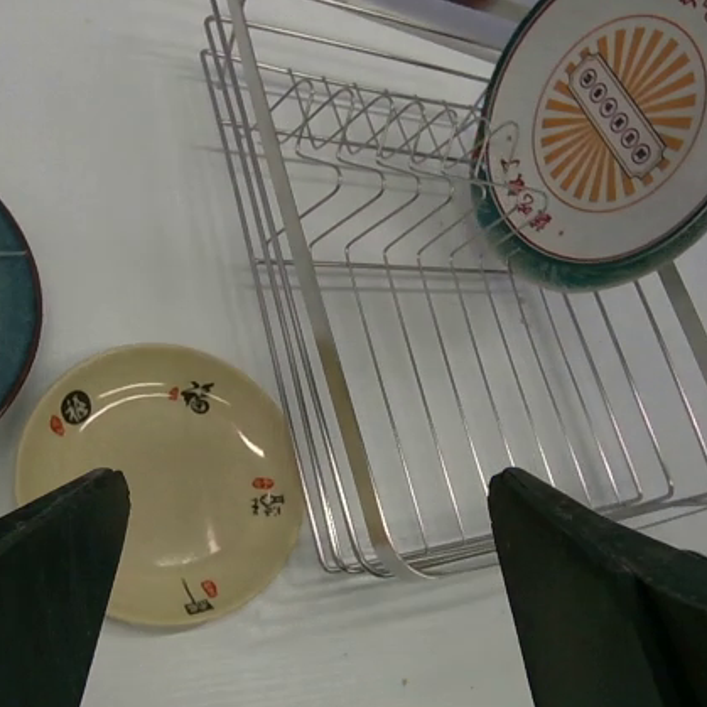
Relative to the camera, the beige plate at (161,481) sits at a depth of 35.4 centimeters.
The off-center distance of the beige plate at (161,481) from the gripper centerline is 8.6 centimeters left.
